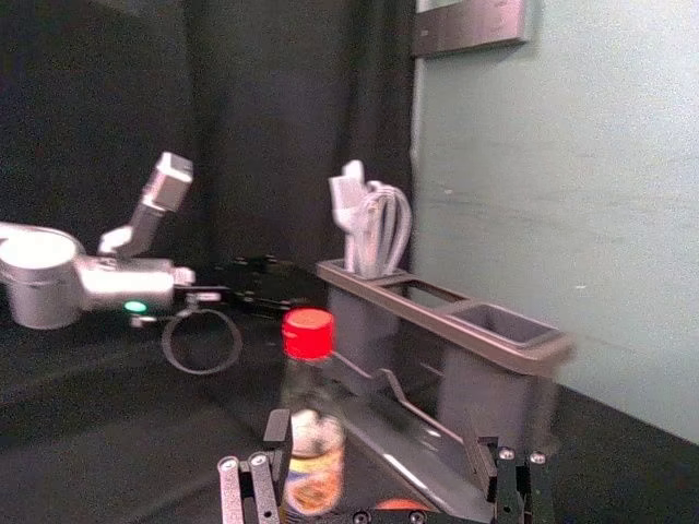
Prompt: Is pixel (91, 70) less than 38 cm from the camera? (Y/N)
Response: N

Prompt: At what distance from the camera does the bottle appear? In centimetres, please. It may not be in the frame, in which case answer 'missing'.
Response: 26.9 cm

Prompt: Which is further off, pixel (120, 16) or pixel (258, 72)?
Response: Pixel (258, 72)

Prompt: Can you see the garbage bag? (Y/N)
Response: N

